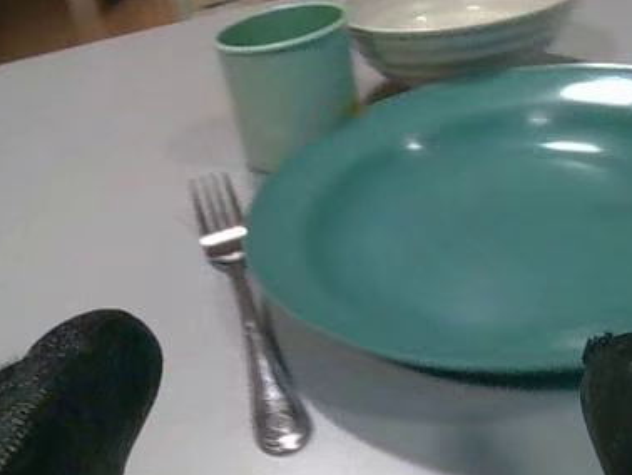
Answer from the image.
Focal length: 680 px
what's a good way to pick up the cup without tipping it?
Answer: grip it gently around the sides, keeping it upright
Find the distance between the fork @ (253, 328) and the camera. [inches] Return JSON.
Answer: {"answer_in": 10.6}
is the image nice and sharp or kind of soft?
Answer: kind of soft and grainy
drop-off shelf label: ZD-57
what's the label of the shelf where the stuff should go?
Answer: ZD-57
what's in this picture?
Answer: a teal plate, a silver fork, a light green cup and a pale bowl sit on a light tabletop, with two dark gripper fingers at the bottom edges.
